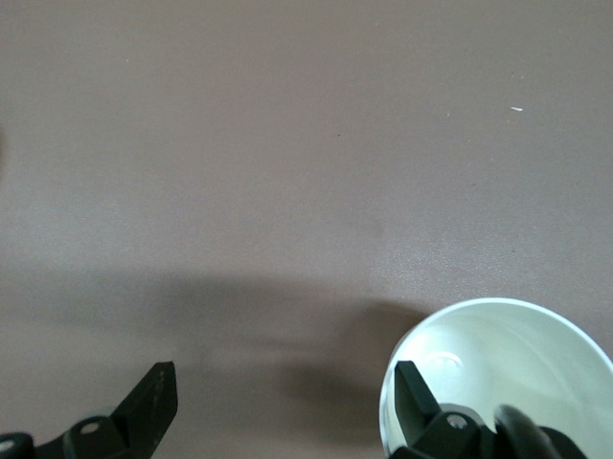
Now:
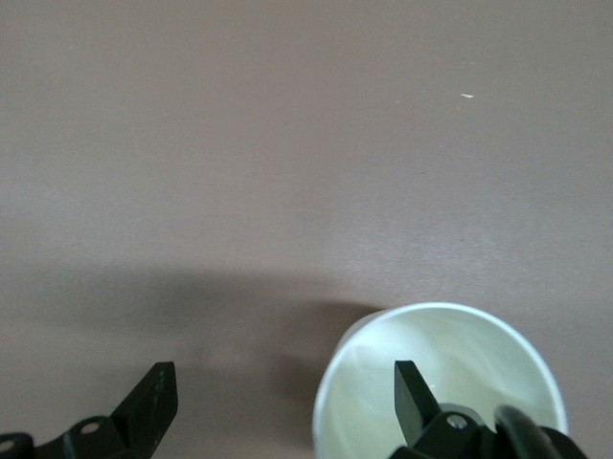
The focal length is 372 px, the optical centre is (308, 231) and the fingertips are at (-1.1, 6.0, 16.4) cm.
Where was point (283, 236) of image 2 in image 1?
[335, 245]
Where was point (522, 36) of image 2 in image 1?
[571, 51]
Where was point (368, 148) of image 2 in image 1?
[419, 160]
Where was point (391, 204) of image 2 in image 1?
[443, 215]
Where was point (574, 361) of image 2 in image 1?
out of view
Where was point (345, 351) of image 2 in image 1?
[394, 359]
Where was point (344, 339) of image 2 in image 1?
[395, 349]
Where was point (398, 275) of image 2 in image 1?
[450, 285]
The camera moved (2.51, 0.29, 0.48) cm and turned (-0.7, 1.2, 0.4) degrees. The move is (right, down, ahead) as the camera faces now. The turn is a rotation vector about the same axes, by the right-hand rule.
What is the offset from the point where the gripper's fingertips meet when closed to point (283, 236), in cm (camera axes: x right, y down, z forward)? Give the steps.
Same point in image 1: (335, 245)
Lens distortion: small
Without the rotation = (335, 245) rotated by (0.7, -1.2, -0.4) degrees = (327, 240)
Disparity in x = 327 − 283 = 44 px
Pixels from centre = 327 − 308 = 19 px
Depth = (focal length × move right − pixels from centre × move ahead) / disparity = (372 × 2.51 − 19 × 0.48) / 44 = (933.72 − 9.12) / 44 = 924.6 / 44 = 21.0 cm
Right of the camera = (x − centre x) × depth / focal length = (283 − 308) × 21.0 / 372 = -1.4 cm
Down from the camera = (y − centre y) × depth / focal length = (236 − 231) × 21.0 / 372 = 0.3 cm
Offset = (right, down, depth) − fingertips = (-1.4, 0.3, 21.0) − (-1.1, 6.0, 16.4) = (-0.3, -5.7, 4.6) cm
Between the fingers? no
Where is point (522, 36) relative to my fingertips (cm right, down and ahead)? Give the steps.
Same point in image 1: (571, 51)
Lens distortion: small
Without the rotation = (571, 51) rotated by (0.7, -1.2, -0.4) degrees = (560, 46)
Disparity in x = 560 − 522 = 38 px
Pixels from centre = 560 − 308 = 252 px
Depth = (focal length × move right − pixels from centre × move ahead) / disparity = (372 × 2.51 − 252 × 0.48) / 38 = (933.72 − 120.96) / 38 = 812.76 / 38 = 21.4 cm
Right of the camera ≈ 12.5 cm
Down from the camera ≈ -11.4 cm
Offset = (right, down, depth) − fingertips = (12.5, -11.4, 21.4) − (-1.1, 6.0, 16.4) = (13.6, -17.4, 5.0) cm
Between the fingers? no
